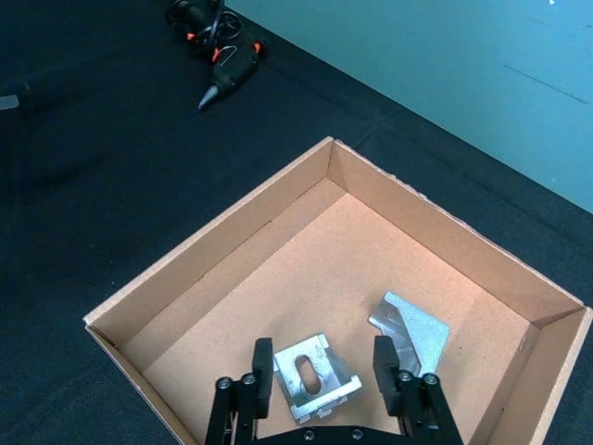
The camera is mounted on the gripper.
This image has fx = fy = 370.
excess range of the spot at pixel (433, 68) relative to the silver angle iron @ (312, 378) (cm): 39.6
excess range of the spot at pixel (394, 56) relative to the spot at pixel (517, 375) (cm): 42.1
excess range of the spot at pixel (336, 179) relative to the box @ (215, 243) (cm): 6.4
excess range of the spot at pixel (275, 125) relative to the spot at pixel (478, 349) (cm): 10.6
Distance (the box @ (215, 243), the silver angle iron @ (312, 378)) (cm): 10.0
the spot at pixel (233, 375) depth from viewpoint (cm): 20.8
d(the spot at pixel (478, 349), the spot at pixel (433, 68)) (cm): 51.9
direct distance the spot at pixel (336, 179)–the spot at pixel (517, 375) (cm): 18.0
